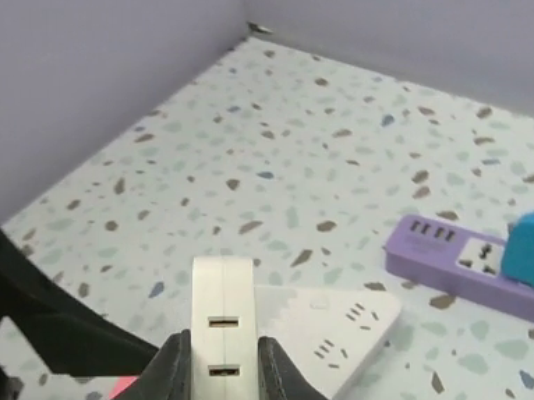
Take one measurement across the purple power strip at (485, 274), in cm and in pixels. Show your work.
Actual span ≈ 5.4 cm
Opposite edges: (476, 301), (498, 239)
Span in pixels = sqrt((498 - 476)^2 + (301 - 239)^2) = 66 px
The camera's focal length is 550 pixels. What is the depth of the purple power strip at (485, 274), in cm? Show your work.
Distance = focal length * actual span / span in pixels = 550 * 5.4 / 66 = 45.0 cm
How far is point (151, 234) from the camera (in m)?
0.604
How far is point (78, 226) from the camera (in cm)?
64.5
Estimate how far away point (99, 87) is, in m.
0.744
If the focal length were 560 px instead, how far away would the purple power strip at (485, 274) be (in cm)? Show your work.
Distance = focal length * actual span / span in pixels = 560 * 5.4 / 66 = 45.8 cm
